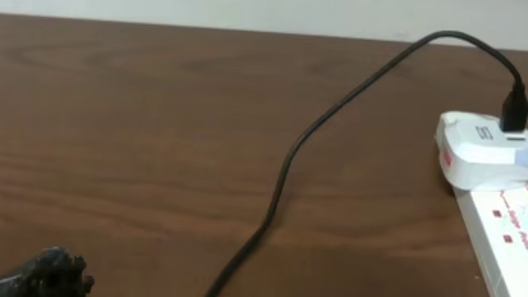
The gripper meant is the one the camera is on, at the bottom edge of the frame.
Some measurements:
[request] Along the approach vector, what's the offset from the TCP to the white adapter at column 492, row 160 in millimetres? Digits only.
[reply] 215
[request] Do we move right or left to line up with the white adapter?
[reply] right
